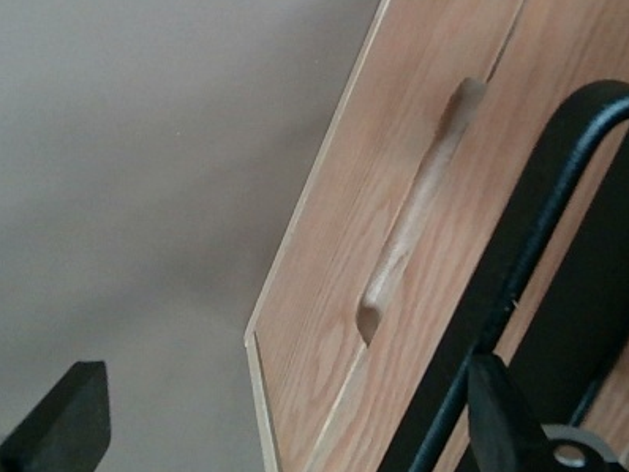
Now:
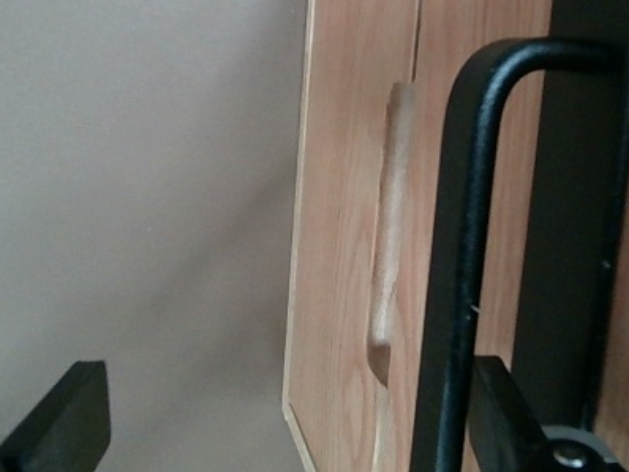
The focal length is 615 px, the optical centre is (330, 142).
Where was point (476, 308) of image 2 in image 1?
[515, 303]
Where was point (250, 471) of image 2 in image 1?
[197, 380]
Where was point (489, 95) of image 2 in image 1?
[592, 127]
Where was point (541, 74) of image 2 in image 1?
out of view
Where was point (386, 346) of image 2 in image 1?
[374, 310]
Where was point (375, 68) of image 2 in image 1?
[449, 57]
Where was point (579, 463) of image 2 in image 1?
on the gripper
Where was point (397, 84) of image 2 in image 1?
[468, 79]
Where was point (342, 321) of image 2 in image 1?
[337, 274]
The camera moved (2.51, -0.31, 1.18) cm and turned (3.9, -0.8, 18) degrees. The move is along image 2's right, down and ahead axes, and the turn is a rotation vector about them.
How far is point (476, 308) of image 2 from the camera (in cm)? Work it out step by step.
Same point in image 1: (515, 303)
Lens distortion: small
With the camera's turn undone = (515, 303) rotated by (-3.9, 0.8, -18) degrees = (576, 280)
Shift in x = 576 - 476 = 100 px
Pixels from centre = 576 - 330 = 246 px
Depth = (focal length * move right - pixels from centre * move ahead) / shift = (615 * 2.51 - 246 * 1.18) / 100 = (1543.65 - 290.28) / 100 = 1253.37 / 100 = 12.5 cm
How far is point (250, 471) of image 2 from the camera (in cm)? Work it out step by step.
Same point in image 1: (197, 380)
Lens distortion: small
With the camera's turn undone = (197, 380) rotated by (-3.9, 0.8, -18) degrees = (291, 458)
Shift in x = 291 - 250 = 41 px
Pixels from centre = 291 - 330 = -39 px
Depth = (focal length * move right - pixels from centre * move ahead) / shift = (615 * 2.51 - (-39) * 1.18) / 41 = (1543.65 - (-46.02)) / 41 = 1589.67 / 41 = 38.8 cm
